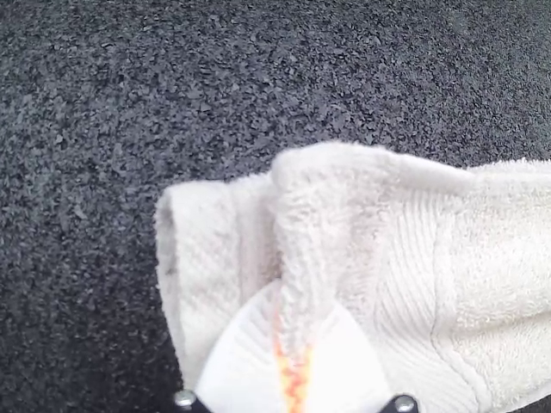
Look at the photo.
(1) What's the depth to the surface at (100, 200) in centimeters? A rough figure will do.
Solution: around 12 centimetres
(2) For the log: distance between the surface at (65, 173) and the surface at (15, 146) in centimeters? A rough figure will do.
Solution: around 2 centimetres
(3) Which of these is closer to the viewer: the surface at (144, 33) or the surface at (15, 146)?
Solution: the surface at (15, 146)
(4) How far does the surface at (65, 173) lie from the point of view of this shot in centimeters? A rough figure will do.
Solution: around 11 centimetres
